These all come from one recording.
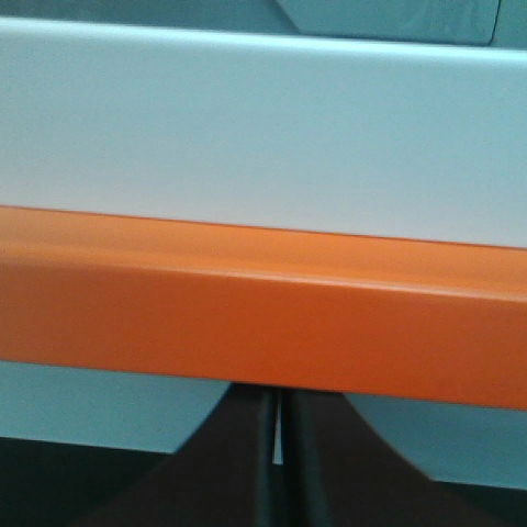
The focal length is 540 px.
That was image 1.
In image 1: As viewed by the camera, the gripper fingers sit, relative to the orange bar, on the left.
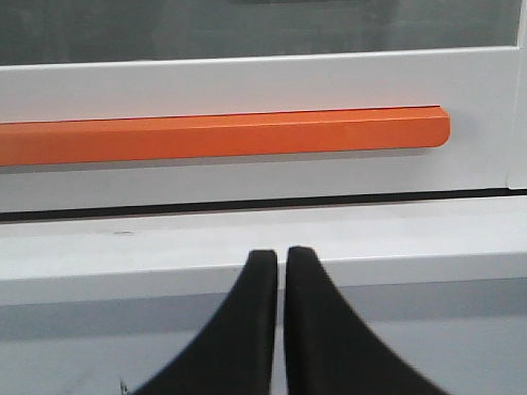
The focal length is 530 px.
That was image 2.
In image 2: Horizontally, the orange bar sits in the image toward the right.
